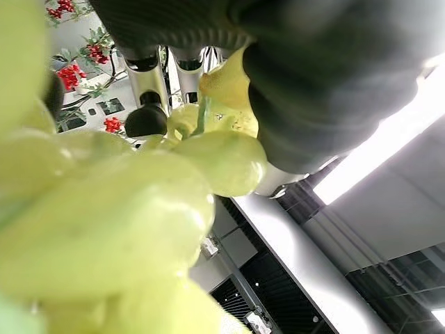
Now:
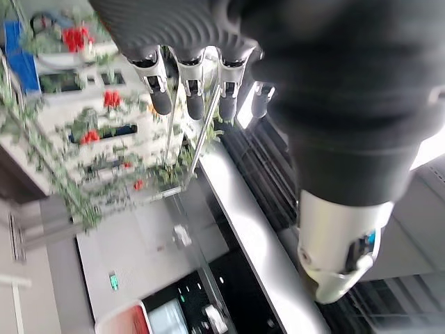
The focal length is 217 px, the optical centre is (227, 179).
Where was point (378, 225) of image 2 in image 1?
moved
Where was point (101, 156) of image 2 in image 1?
hidden
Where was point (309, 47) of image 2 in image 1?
on the gripper
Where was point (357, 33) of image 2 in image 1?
on the gripper
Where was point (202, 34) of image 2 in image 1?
on the gripper
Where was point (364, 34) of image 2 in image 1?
on the gripper
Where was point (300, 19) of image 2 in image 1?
on the gripper
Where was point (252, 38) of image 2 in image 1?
on the gripper
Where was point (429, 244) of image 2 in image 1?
out of view
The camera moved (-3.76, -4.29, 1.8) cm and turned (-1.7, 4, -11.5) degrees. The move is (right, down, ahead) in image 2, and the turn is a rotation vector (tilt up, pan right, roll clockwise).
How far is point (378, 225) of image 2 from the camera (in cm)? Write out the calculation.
Same point in image 1: it moved, so can't triangulate
Depth ≈ 7.8 cm
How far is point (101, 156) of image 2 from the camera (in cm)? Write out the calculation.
Same point in image 1: hidden, so can't triangulate
Depth ≈ 149.7 cm
